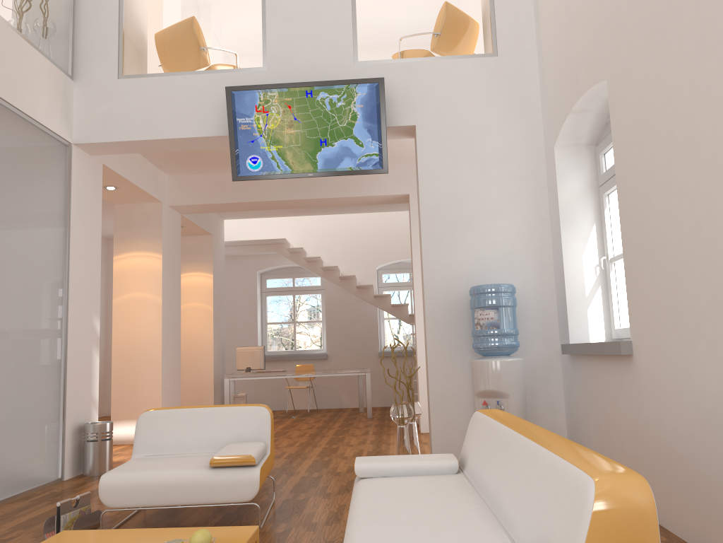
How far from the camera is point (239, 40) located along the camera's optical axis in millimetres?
5827

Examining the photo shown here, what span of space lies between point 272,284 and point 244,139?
878cm

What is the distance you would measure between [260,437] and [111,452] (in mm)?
2213

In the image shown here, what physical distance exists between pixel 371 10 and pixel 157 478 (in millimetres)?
4408

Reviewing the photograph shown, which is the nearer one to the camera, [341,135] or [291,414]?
[341,135]

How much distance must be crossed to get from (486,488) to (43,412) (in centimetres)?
403

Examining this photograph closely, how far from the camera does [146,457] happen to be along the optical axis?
161 inches

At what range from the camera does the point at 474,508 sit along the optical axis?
8.01 ft

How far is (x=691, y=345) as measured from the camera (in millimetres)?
2949

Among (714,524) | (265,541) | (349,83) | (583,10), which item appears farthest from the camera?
(349,83)

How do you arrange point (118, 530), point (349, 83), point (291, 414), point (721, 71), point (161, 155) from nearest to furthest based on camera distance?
point (721, 71), point (118, 530), point (349, 83), point (161, 155), point (291, 414)

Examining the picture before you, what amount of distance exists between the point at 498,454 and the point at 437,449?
2.75 m

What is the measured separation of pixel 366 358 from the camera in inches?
461

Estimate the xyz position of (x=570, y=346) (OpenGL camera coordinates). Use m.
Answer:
(1.58, -0.57, -4.75)

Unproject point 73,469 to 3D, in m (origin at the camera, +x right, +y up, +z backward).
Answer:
(-2.54, -1.75, -5.53)

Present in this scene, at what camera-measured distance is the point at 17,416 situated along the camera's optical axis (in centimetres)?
477

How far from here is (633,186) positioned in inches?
140

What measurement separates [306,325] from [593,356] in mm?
9979

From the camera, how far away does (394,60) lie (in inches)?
225

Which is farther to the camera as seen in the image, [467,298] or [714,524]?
[467,298]

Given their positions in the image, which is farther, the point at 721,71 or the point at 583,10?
the point at 583,10

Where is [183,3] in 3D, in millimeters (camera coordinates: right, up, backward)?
(-1681, 2520, -5905)

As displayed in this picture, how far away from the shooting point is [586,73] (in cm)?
430
